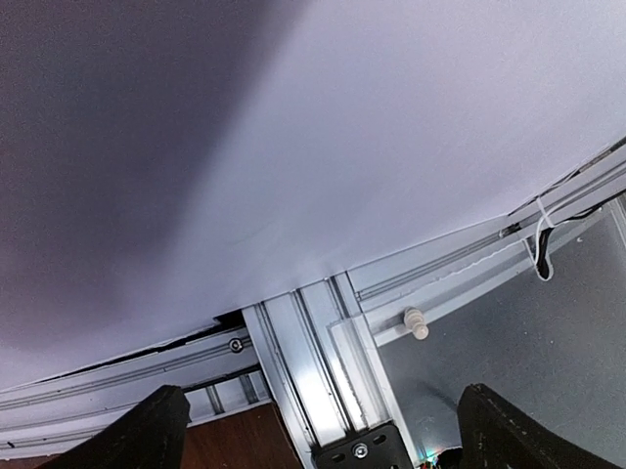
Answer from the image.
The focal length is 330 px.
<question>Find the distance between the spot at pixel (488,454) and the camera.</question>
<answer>About 2.9 inches from the camera.</answer>
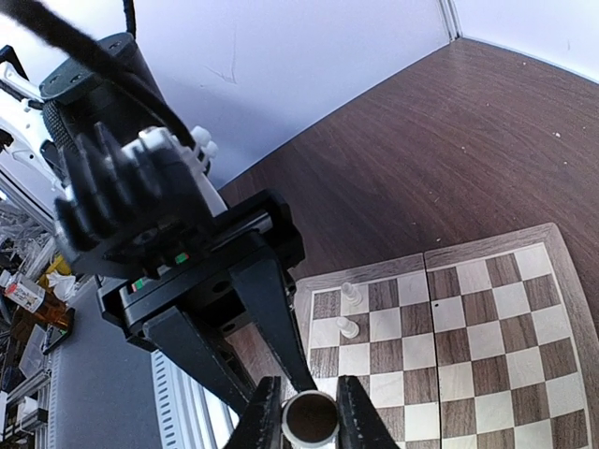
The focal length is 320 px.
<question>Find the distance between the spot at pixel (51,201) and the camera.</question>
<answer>About 20.8 inches from the camera.</answer>
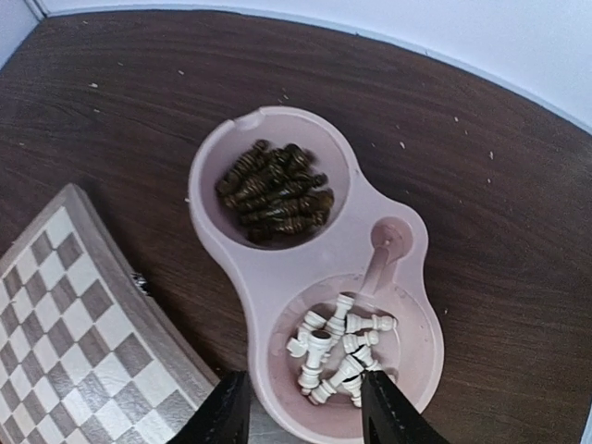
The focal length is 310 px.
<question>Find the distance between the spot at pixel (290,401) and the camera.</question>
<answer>About 7.9 inches from the camera.</answer>
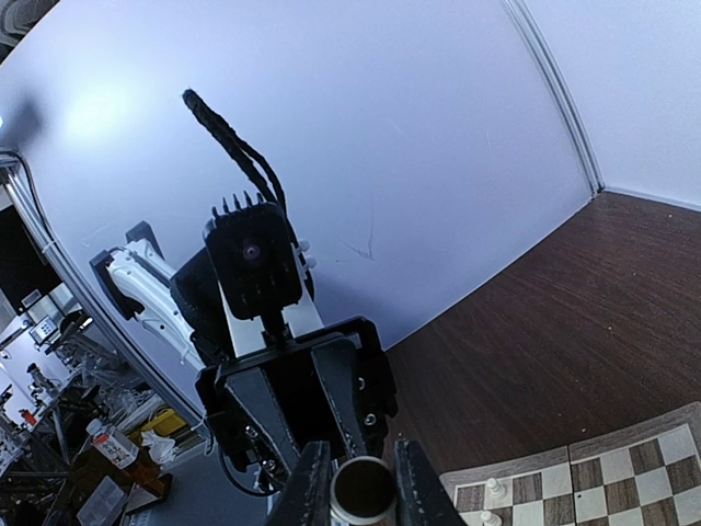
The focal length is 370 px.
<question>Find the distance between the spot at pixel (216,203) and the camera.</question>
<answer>About 23.5 inches from the camera.</answer>
